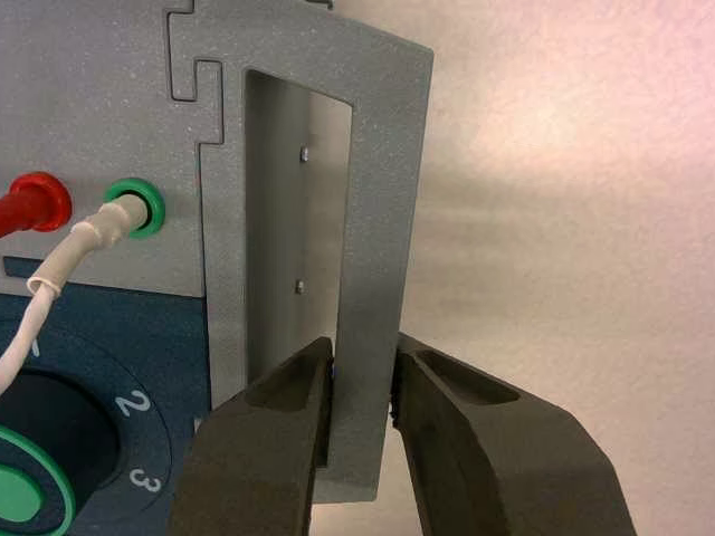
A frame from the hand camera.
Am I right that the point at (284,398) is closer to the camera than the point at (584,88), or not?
yep
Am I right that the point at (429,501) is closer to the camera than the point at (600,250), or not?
yep
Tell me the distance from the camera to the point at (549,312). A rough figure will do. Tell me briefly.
203 mm from the camera.
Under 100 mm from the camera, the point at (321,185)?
nope
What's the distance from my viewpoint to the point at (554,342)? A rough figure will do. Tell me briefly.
Roughly 208 mm from the viewpoint.
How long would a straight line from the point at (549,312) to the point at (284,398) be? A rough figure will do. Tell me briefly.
Just about 146 mm.
